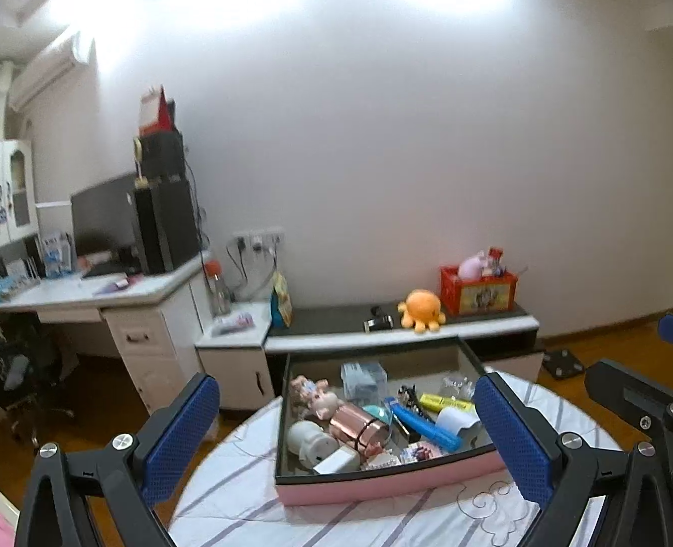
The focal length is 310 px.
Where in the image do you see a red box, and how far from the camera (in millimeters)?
[481,292], 1259 millimeters

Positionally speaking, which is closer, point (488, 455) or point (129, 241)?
point (488, 455)

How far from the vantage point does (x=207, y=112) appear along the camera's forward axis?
48.75 inches

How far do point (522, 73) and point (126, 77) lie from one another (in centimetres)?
210.0

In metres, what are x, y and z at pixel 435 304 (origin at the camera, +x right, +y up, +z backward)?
(0.401, -0.122, -1.207)

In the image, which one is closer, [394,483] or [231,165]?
[394,483]

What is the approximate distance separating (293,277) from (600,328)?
2094 mm

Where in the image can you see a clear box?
(362, 376)

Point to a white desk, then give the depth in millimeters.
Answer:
(100, 297), 937 millimeters

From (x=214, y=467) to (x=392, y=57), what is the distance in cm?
155.5

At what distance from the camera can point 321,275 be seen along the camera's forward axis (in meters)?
1.476

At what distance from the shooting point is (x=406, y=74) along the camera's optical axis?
1182 mm

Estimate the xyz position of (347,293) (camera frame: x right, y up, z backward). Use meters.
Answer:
(0.054, -0.095, -1.501)

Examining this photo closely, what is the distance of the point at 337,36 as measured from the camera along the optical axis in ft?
3.701

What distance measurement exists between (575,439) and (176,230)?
1350 millimetres

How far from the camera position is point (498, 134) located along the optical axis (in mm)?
1252

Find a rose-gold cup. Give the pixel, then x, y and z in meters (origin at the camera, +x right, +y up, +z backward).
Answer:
[359,425], at (0.025, -0.164, -0.307)

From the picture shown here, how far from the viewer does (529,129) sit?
123.3 centimetres

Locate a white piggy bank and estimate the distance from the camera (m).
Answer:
(309, 440), 0.305 m

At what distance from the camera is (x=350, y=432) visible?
0.306 metres

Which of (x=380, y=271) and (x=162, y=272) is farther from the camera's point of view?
(x=380, y=271)

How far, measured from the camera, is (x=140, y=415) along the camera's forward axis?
4.247 feet

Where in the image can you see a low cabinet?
[402,336]
